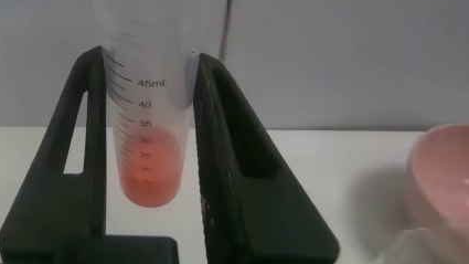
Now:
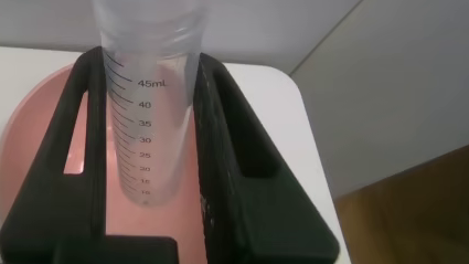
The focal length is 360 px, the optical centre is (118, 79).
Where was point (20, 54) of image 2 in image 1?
[328, 137]
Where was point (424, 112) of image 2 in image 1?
out of view
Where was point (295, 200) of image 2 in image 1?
on the gripper
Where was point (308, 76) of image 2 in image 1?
out of view
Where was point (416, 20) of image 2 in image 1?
out of view
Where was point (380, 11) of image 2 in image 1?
out of view
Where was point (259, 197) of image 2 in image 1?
on the gripper
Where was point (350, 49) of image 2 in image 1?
out of view
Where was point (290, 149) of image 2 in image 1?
out of view
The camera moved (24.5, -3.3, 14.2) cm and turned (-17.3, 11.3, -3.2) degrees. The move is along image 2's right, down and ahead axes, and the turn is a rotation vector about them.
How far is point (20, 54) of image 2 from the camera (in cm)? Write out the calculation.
Match in image 1: (328, 137)
Lens distortion: small
With the camera's turn undone = (328, 137) rotated by (17.3, -11.3, 3.2) degrees = (240, 36)
Disparity in x = 240 − 20 = 220 px
Pixels from centre = 240 − 118 = 122 px
Depth = (focal length × move right − pixels from centre × move ahead) ÷ disparity = (360 × 24.5 − 122 × 14.2) ÷ 220 = (8820 − 1732.4) ÷ 220 = 7087.6 ÷ 220 = 32.2 cm
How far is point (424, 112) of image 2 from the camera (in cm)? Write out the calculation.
Match in image 1: out of view, so can't triangulate
Estimated depth ≈ 43.8 cm
